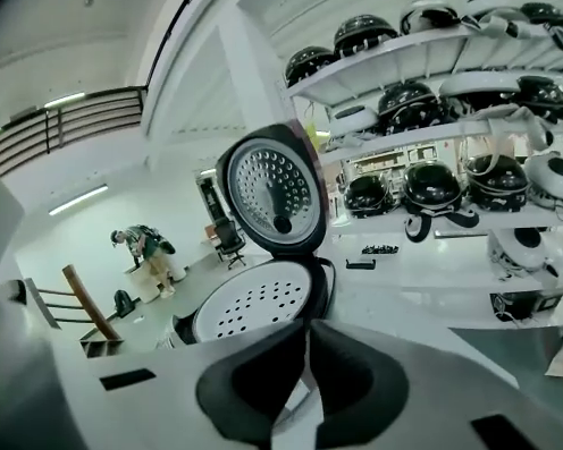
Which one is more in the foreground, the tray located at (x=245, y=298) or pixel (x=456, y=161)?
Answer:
Looks like the tray located at (x=245, y=298).
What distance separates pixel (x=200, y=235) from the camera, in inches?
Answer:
169.5 in or so.
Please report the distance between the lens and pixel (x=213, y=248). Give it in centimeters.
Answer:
Around 447.3 cm.
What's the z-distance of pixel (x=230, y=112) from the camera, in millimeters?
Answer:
Its depth is about 2879 mm.
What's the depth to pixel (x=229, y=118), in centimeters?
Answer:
Close to 309.6 cm.
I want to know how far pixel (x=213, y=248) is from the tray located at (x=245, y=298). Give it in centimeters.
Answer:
Approximately 451.8 cm.
